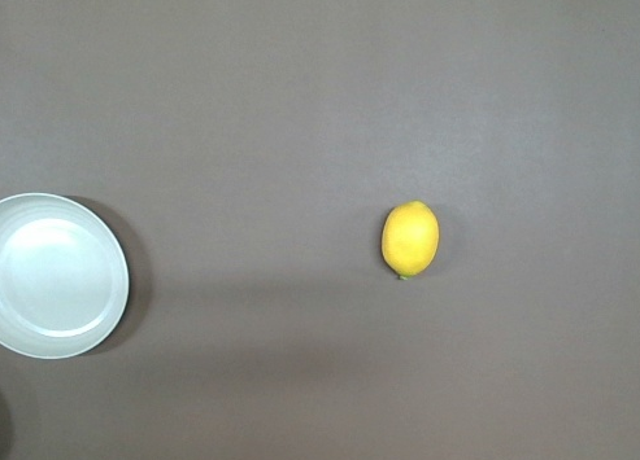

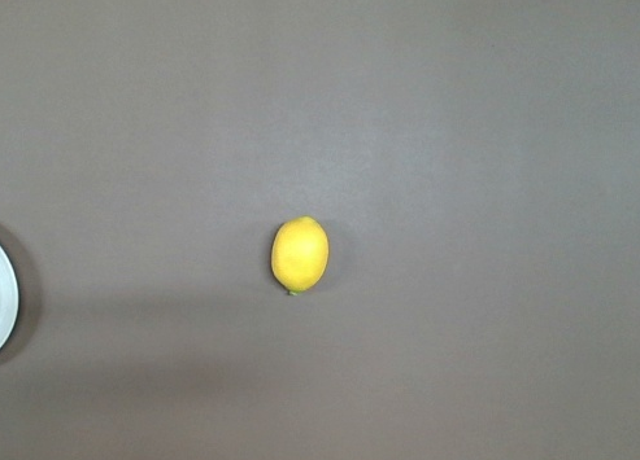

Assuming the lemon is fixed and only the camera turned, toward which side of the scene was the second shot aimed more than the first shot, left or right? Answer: Right
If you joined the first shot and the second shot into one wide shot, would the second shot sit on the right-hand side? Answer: Yes
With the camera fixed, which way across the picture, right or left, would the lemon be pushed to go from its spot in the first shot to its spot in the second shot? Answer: Left
